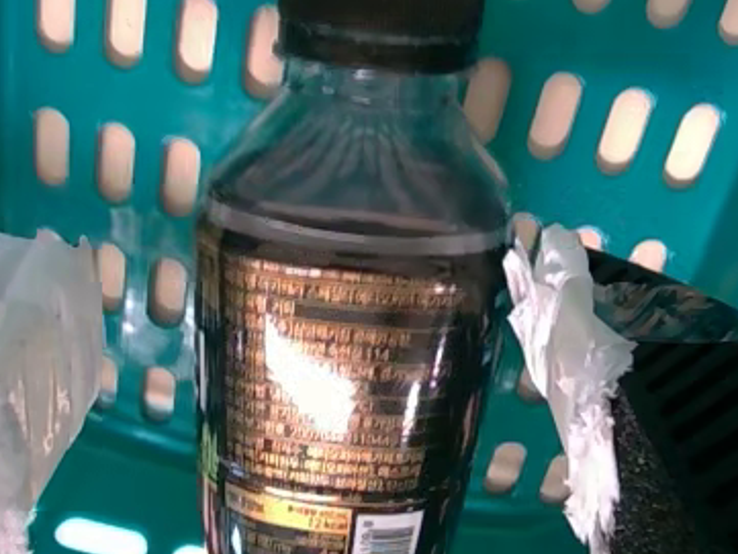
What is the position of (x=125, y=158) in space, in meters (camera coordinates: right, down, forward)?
(-0.066, -0.032, 0.215)

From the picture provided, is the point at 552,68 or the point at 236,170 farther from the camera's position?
the point at 552,68

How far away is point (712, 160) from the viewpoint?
20.6cm

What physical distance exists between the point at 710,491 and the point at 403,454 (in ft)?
0.29

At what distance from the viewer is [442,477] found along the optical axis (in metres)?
0.17

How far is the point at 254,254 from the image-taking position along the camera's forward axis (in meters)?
0.15

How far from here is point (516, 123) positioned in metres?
0.20

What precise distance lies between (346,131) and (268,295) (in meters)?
0.03

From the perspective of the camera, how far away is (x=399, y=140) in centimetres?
15.2

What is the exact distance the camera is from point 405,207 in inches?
5.81

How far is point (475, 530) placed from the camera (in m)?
0.26

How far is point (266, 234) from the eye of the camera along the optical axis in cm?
14.6

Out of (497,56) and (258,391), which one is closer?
(258,391)

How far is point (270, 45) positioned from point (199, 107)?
1.00 inches

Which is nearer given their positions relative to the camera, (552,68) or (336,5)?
(336,5)

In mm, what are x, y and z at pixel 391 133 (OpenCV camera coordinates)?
(4, -27, 152)

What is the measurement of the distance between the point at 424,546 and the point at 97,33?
149 millimetres

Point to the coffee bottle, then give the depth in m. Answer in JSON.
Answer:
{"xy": [348, 428], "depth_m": 0.159}
